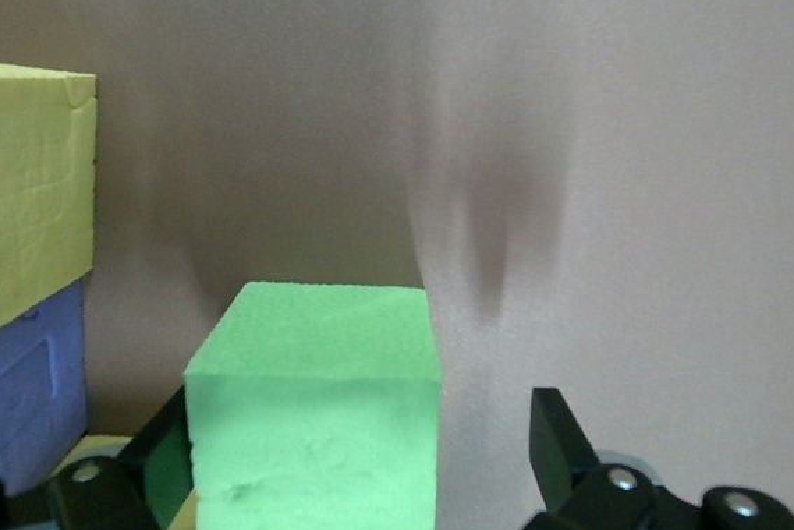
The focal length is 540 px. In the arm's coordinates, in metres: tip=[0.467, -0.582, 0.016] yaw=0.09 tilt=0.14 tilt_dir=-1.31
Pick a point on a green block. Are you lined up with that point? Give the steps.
Green block: pixel (314, 416)
Spot straight below the gripper: (373, 415)
Gap right in the picture ≈ -0.012 m
Gap up in the picture ≈ 0.025 m
Picture right, in the arm's axes = (cos(yaw), sin(yaw)) = (cos(0.09), sin(0.09)) = (0.996, 0.090)
Picture up, in the arm's axes = (-sin(yaw), cos(yaw)) = (-0.090, 0.996)
Move = gap right × picture right + gap up × picture up = -0.012 × (0.996, 0.090) + 0.025 × (-0.090, 0.996) = (-0.014, 0.024) m
New position = tip + move = (0.467, -0.582) + (-0.014, 0.024) = (0.453, -0.558) m
Distance to move = √((-0.014)² + 0.024²) = 0.028 m
Lined up (within 0.02 m)? 0.028 ≥ 0.02, so no
